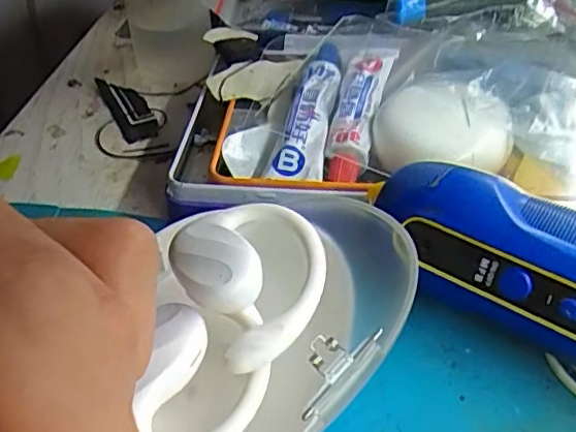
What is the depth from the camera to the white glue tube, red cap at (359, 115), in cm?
22.2
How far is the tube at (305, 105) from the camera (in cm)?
22.3
